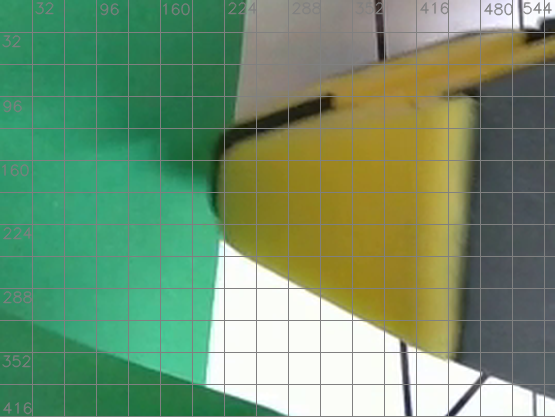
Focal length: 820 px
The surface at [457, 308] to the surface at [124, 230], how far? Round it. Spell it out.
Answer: six centimetres
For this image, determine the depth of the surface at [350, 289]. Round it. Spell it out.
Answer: eleven centimetres
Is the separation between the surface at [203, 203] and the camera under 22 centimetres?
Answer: yes
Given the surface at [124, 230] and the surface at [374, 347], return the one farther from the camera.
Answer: the surface at [374, 347]
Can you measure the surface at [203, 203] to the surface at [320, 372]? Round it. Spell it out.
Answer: six centimetres
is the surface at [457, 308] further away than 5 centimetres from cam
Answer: yes
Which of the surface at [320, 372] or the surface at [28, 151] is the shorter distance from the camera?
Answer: the surface at [28, 151]
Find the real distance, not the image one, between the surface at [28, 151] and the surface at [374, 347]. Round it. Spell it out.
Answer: twelve centimetres
